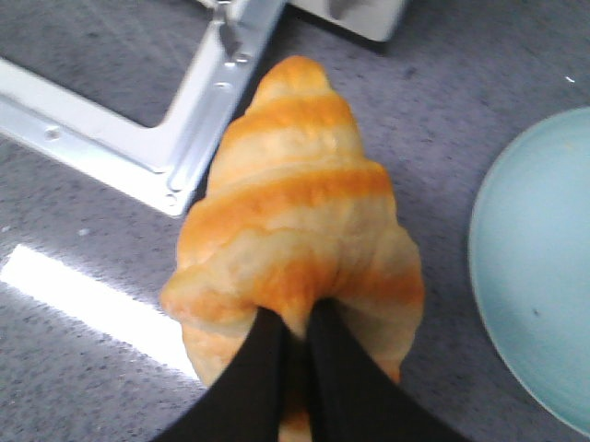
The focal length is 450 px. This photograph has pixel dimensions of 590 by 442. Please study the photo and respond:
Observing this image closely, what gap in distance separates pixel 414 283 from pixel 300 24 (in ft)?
0.828

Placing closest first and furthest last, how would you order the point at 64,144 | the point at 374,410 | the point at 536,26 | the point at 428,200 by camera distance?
the point at 374,410 < the point at 64,144 < the point at 428,200 < the point at 536,26

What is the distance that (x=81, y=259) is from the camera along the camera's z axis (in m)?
0.285

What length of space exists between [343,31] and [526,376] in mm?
259

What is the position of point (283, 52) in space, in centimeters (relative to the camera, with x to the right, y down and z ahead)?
(-1.1, -11.2, 31.9)

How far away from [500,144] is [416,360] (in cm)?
16.0

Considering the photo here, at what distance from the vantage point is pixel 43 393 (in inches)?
10.67

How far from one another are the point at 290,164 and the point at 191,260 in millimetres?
36

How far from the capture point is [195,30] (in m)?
0.318

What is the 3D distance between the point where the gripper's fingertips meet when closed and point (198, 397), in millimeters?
189

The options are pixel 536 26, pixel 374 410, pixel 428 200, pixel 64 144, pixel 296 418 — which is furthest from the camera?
pixel 536 26

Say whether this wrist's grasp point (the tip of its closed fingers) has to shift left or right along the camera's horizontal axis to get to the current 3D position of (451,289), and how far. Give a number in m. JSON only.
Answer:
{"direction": "right", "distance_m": 0.100}

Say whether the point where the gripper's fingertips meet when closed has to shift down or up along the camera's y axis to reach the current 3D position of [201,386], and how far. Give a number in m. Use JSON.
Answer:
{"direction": "down", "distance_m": 0.075}

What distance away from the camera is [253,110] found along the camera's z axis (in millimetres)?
130

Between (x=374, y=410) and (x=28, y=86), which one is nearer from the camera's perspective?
(x=374, y=410)

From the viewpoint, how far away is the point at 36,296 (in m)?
0.280

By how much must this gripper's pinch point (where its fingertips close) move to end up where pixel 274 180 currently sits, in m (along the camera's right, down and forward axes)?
(-0.007, -0.040, 0.001)

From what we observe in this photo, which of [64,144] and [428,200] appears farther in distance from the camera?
[428,200]

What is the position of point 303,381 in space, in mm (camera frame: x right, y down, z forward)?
(1, 41, 109)

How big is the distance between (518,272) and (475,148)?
8.8 centimetres

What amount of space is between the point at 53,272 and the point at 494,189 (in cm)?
28.5

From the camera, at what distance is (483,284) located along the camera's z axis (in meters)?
0.288

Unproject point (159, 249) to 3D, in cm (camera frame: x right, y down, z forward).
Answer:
(-8.9, 2.4, 29.0)

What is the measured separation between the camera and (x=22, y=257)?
28.3 cm

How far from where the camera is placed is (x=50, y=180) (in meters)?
0.292

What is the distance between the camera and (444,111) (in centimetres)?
32.0

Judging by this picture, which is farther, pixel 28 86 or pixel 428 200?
pixel 428 200
